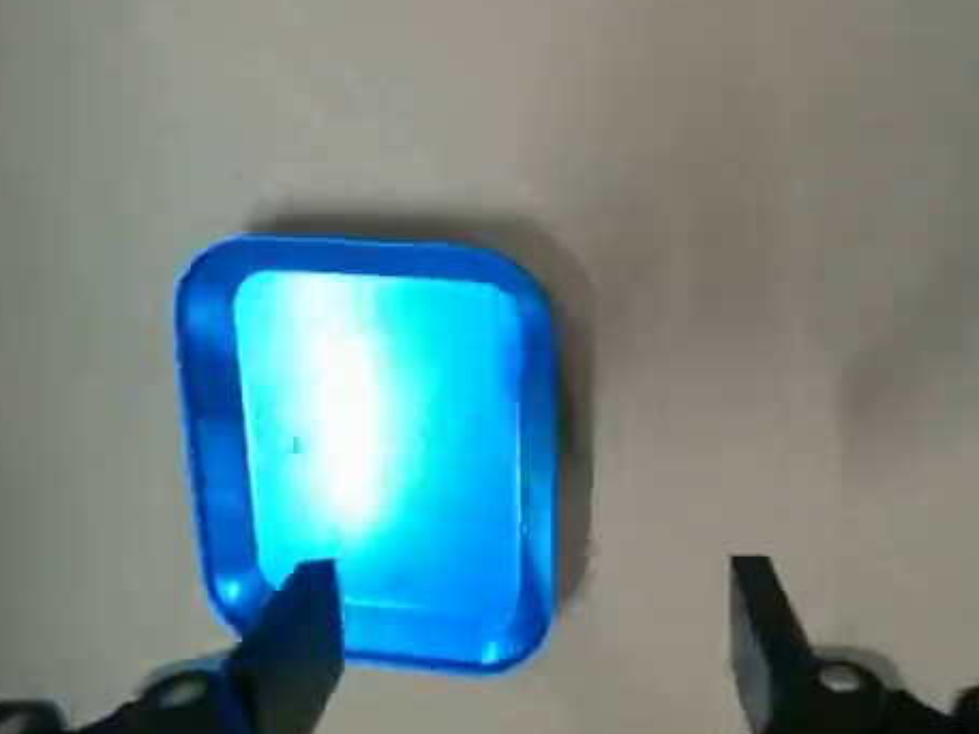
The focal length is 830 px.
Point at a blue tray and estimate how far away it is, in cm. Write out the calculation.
Location: (367, 384)
Edge pixels: (189, 450), (555, 456)
Size in pixels = sqrt((555 - 189)**2 + (456 - 450)**2) = 366 px
True size ~ 9.3 cm
Depth = focal length * true size / size in pixels = 830 * 9.3 / 366 = 21.1 cm
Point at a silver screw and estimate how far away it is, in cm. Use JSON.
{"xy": [838, 677], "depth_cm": 10.0}
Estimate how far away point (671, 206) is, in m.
0.186
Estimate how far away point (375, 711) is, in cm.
23.1
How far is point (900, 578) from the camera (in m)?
0.203
